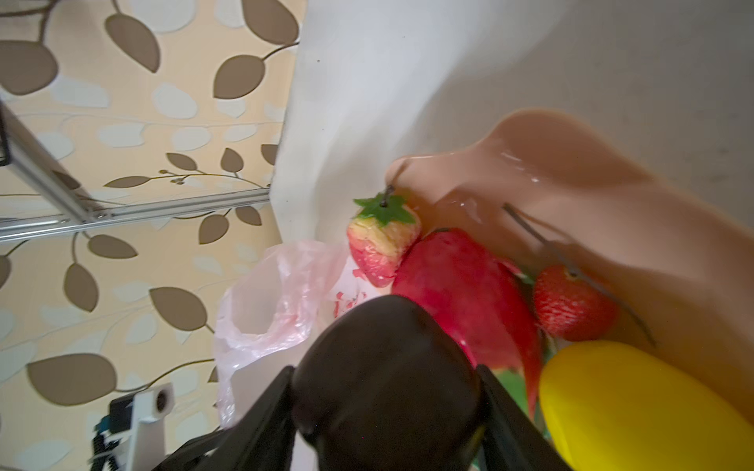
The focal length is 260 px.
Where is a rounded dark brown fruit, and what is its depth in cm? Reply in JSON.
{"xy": [386, 388], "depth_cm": 7.4}
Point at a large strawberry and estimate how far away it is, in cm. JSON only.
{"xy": [383, 231], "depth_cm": 17.4}
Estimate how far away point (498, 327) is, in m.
0.14
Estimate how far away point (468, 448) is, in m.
0.07
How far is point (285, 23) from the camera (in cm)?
42.5
